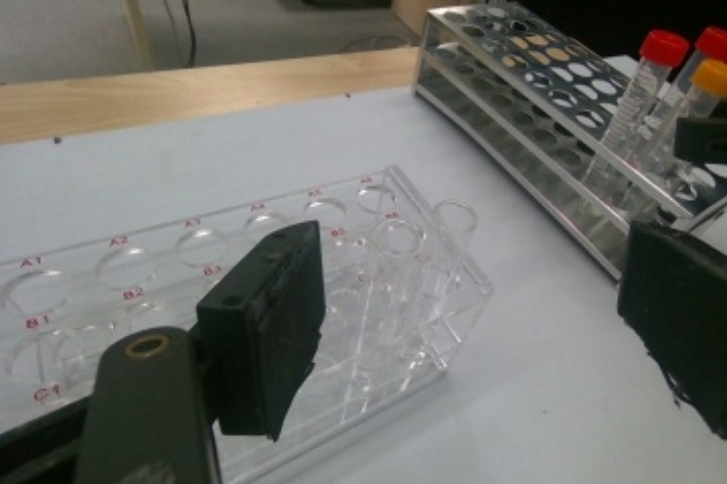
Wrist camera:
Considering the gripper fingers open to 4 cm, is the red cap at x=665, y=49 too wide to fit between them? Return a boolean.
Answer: false
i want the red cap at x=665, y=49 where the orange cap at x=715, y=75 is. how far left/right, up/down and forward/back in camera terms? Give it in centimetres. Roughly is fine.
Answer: 3 right, 1 down, 1 forward
